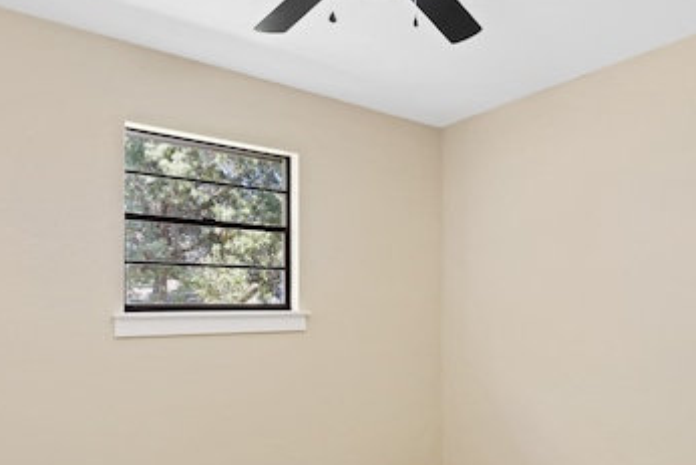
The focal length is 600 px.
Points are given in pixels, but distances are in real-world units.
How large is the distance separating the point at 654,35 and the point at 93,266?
270 centimetres

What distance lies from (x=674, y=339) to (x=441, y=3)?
1798 millimetres

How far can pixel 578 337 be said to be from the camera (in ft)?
9.91

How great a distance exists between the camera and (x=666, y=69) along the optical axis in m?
2.74

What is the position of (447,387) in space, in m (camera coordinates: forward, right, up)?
(3.85, 0.66, -1.03)

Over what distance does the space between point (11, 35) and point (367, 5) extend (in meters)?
1.45

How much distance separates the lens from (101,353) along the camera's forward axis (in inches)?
111

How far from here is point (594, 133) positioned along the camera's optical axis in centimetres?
305

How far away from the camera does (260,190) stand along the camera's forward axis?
343 cm

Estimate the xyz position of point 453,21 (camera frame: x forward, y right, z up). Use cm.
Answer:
(211, 37, 71)

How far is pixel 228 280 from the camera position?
10.8 ft

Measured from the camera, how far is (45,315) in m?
2.71

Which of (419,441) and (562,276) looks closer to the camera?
(562,276)

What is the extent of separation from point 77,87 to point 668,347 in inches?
113

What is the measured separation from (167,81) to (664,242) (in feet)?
8.11

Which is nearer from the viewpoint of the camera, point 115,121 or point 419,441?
point 115,121

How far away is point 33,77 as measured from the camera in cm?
281

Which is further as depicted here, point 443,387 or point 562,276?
point 443,387

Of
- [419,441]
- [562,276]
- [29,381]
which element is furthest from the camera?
[419,441]

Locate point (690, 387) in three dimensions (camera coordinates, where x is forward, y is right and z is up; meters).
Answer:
(2.48, 1.55, -0.70)

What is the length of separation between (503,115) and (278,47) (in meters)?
1.39

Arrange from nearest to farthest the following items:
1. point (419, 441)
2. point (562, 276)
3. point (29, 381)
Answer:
point (29, 381), point (562, 276), point (419, 441)

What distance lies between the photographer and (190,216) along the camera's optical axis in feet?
10.5
